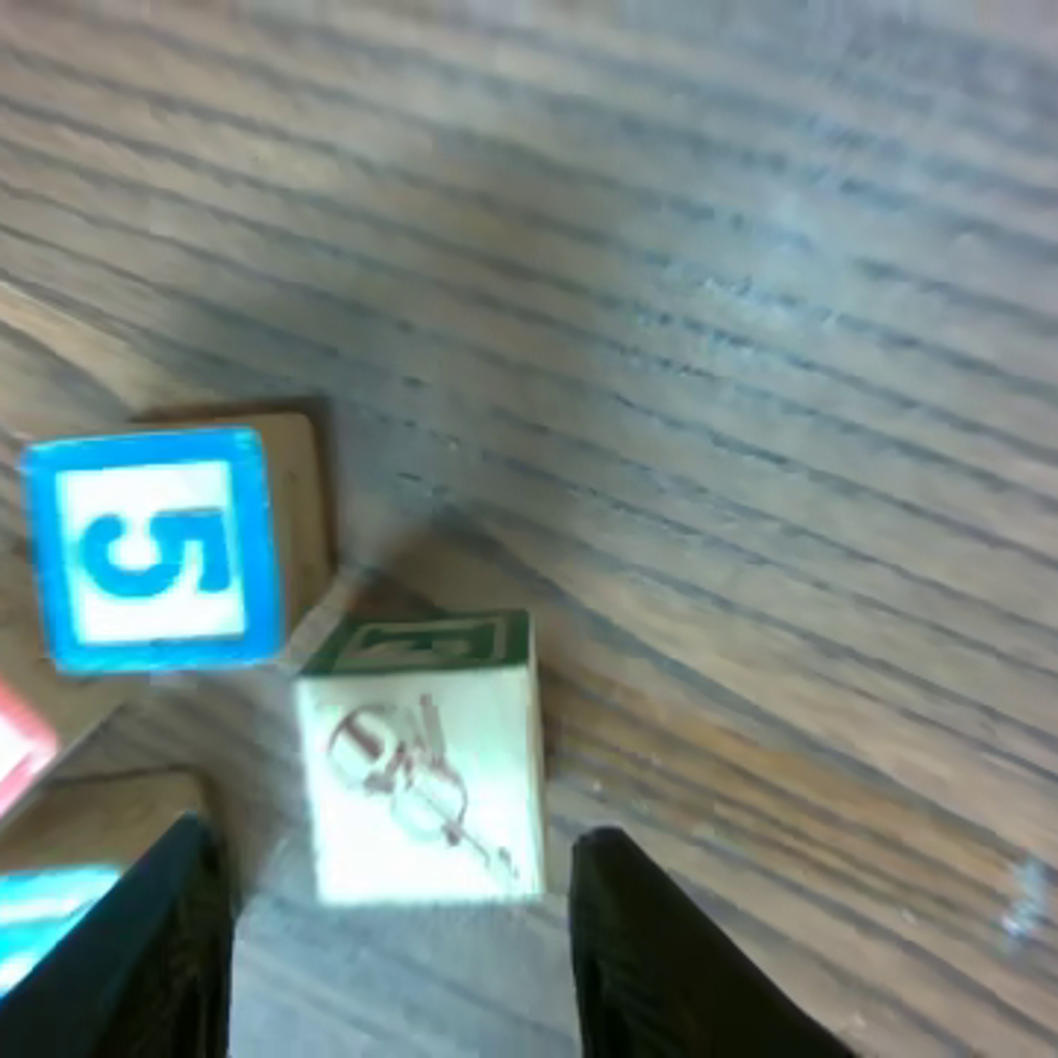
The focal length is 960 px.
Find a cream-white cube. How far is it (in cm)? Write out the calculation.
Position in the image: (415, 689)
Endpoints: (306, 765), (538, 754)
Apparent size = √((538 − 306)² + (765 − 754)²) = 232 px
Real size ≈ 2.9 cm
Distance from the camera = focal length × real size ÷ apparent size = 960 × 2.9 ÷ 232 = 12.0 cm
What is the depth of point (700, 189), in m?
0.133
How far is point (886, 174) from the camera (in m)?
0.131
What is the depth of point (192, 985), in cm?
7.9
